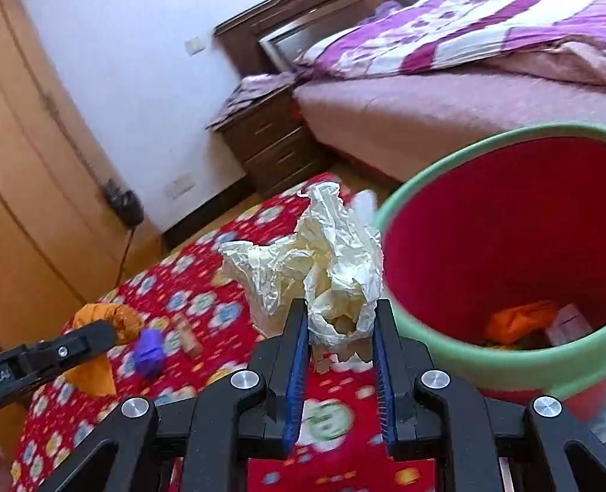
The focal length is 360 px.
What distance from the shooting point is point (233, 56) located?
1850 mm

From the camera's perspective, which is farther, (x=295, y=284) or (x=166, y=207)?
(x=166, y=207)

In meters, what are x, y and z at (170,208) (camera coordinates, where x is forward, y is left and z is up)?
(2.100, 0.803, 0.213)

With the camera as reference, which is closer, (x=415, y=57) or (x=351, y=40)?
(x=415, y=57)

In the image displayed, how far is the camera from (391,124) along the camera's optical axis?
3.250 feet

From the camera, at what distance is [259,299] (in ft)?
0.438

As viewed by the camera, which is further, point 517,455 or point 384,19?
point 384,19

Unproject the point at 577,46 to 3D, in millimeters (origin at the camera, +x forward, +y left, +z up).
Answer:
(460, -508, 368)

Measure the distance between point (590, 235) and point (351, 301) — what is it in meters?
0.300

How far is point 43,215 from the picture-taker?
3.152 ft

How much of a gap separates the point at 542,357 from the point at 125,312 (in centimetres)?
23.3

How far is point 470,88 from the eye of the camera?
0.763m

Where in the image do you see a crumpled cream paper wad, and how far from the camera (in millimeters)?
[323, 266], 124 millimeters

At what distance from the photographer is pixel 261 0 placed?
176.6 cm

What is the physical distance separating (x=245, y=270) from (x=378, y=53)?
57.89 inches

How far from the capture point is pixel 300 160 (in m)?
1.866

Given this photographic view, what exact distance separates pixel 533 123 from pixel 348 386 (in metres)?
0.575

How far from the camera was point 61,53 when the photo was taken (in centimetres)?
152.7
